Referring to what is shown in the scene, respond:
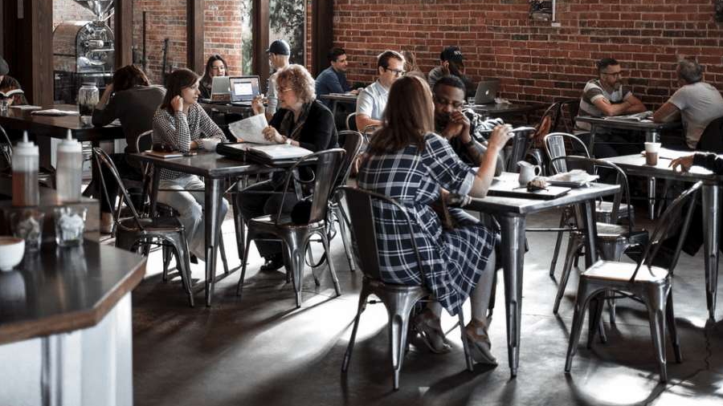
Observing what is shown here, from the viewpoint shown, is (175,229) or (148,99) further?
(148,99)

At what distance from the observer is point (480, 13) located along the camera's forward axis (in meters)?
9.16

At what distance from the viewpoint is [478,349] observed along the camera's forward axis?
380 cm

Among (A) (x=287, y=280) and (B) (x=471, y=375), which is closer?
(B) (x=471, y=375)

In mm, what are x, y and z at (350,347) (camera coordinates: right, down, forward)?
(-45, 607, 3722)

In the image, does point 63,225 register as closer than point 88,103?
Yes

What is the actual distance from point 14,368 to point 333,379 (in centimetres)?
169

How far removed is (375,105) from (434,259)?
2.85 m

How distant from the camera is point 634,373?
3.75 metres

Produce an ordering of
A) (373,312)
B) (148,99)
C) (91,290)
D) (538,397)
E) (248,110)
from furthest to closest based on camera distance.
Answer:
(248,110) → (148,99) → (373,312) → (538,397) → (91,290)

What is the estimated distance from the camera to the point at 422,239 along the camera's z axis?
11.7 feet

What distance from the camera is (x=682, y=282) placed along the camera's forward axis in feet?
17.3

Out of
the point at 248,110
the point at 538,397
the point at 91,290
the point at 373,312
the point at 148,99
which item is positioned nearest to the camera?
the point at 91,290

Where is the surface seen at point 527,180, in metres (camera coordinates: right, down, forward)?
(0.76, -0.10, 4.04)

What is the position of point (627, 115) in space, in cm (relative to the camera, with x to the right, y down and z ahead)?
(227, -74, 752)

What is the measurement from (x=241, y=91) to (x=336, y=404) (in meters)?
5.63

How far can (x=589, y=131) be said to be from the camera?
771cm

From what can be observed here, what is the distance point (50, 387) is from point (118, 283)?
304mm

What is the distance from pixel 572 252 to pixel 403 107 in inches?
59.5

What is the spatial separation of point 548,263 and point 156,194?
2491 millimetres

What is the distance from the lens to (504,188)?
3.95 meters

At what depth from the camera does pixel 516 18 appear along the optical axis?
29.1ft

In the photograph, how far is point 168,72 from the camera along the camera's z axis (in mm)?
10089
